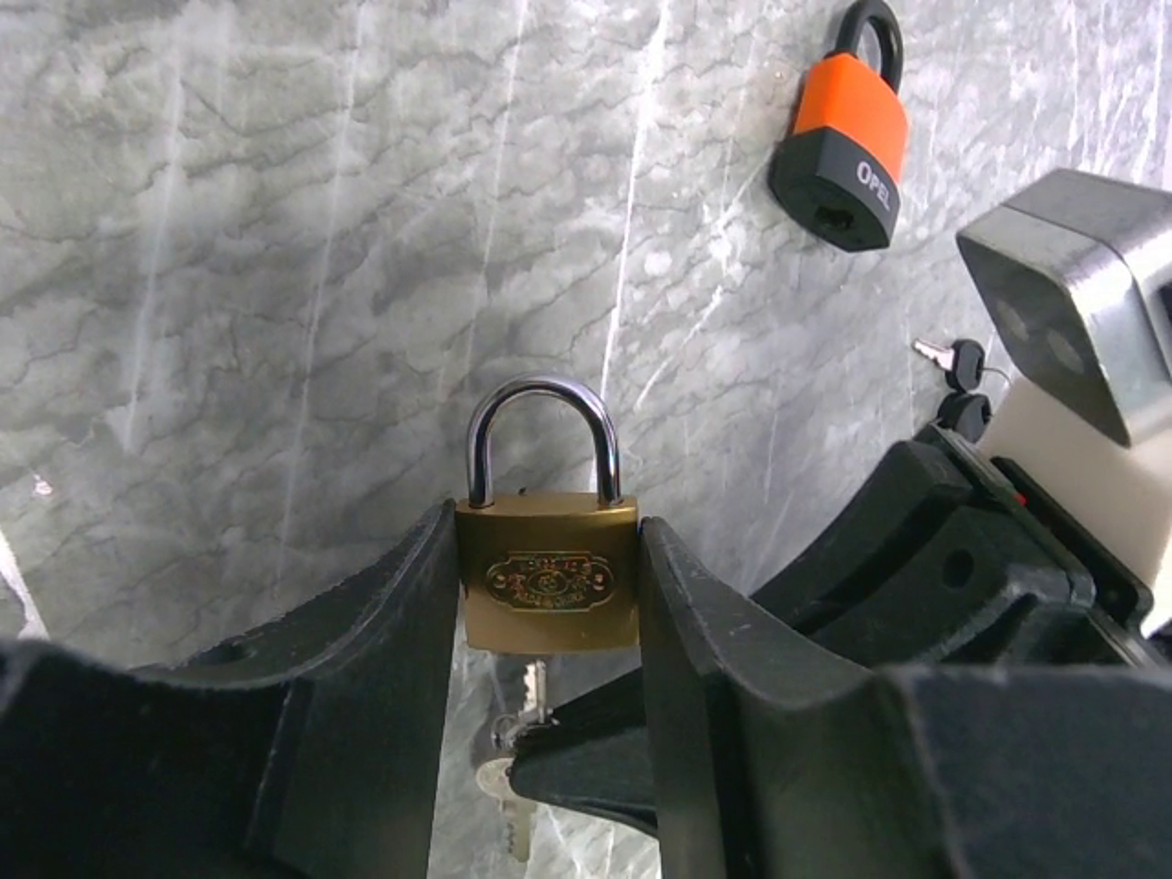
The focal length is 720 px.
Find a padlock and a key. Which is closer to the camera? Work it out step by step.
Padlock: pixel (546, 557), depth: about 14.3 cm
Key: pixel (519, 810), depth: about 18.7 cm
Comparison: 14.3 < 18.7
Closer: padlock
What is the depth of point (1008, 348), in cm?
16.0
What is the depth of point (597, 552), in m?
0.143
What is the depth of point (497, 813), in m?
0.191
